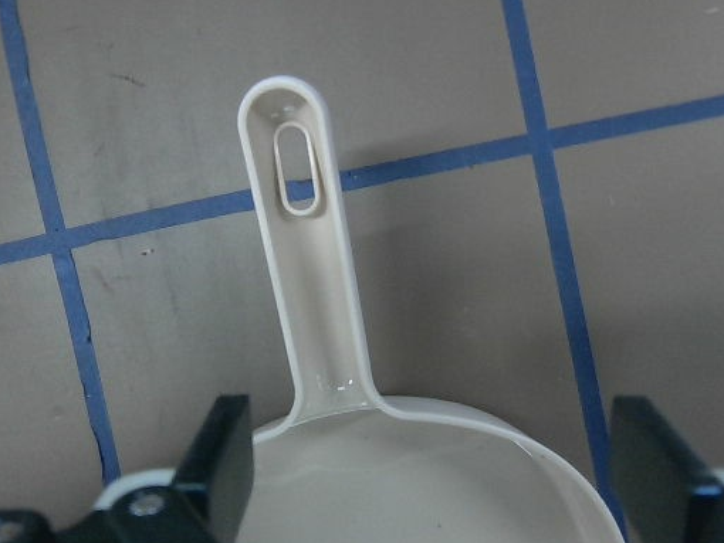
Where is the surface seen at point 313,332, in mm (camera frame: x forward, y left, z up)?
(321, 24, -30)

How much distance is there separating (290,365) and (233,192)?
0.089m

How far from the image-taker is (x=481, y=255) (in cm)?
31.6

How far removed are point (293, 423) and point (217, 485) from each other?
19.3 centimetres

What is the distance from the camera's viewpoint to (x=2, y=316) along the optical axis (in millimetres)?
330

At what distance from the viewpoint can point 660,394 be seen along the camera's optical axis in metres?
0.309

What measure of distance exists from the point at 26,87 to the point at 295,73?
0.443ft

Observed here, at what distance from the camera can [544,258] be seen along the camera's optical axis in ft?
1.032

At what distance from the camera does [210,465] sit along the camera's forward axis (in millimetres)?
119

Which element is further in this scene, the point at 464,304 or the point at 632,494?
the point at 464,304

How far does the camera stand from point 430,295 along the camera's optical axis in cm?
31.8

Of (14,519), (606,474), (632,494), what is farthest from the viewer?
(606,474)

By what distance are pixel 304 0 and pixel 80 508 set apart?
273 mm

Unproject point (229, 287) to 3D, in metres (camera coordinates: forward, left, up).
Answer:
(0.324, 0.065, -0.008)

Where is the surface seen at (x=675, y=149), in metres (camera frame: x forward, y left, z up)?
(0.311, -0.150, 0.059)

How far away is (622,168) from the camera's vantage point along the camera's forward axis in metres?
0.313

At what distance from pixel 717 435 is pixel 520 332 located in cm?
10.4

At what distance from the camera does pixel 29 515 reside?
100mm

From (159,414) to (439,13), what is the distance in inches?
9.44

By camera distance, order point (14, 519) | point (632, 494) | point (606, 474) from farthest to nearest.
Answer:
point (606, 474), point (632, 494), point (14, 519)

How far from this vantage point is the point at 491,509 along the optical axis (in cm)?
31.0
